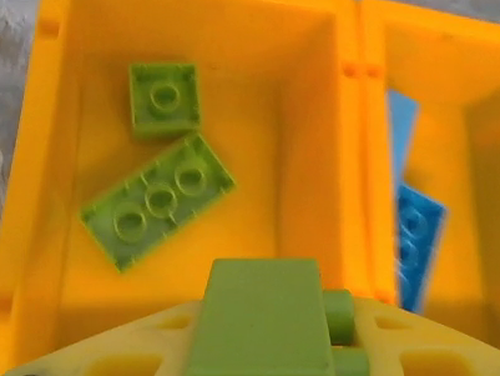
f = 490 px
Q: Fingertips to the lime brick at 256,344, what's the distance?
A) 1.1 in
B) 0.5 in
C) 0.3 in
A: A
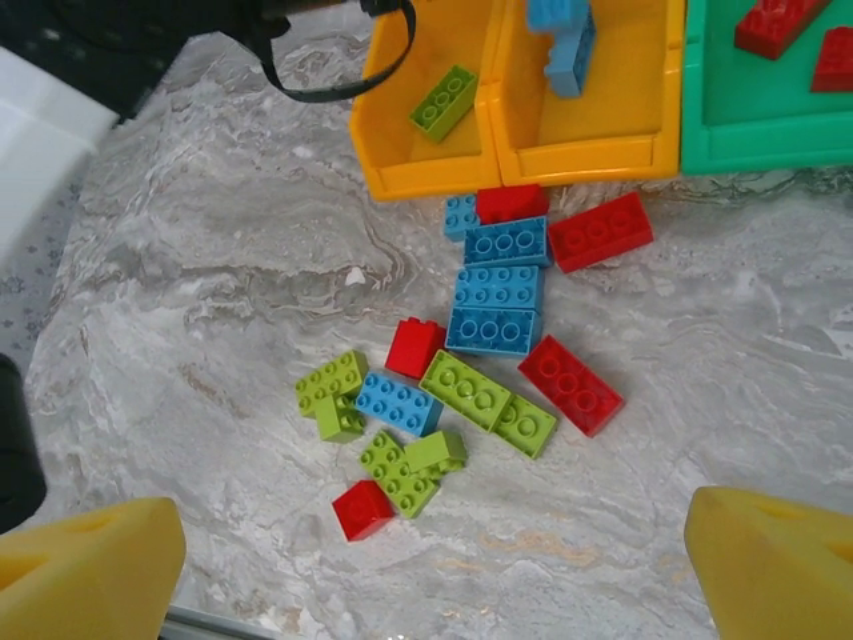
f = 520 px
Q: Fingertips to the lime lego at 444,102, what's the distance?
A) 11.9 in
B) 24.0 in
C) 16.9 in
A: C
